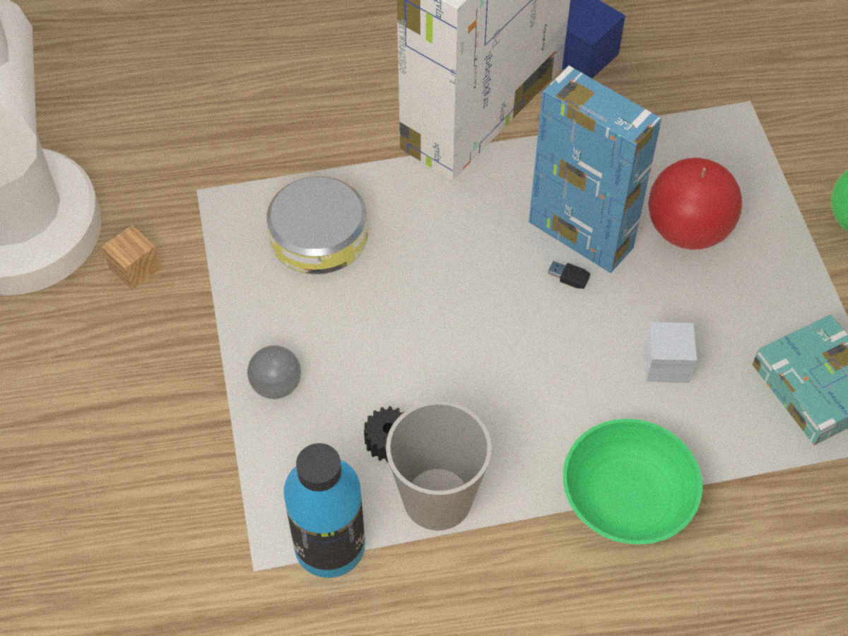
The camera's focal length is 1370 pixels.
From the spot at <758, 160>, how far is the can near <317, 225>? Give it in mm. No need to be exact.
406 millimetres

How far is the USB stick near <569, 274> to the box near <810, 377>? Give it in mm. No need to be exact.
213 millimetres

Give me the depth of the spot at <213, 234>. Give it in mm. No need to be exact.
1189 millimetres

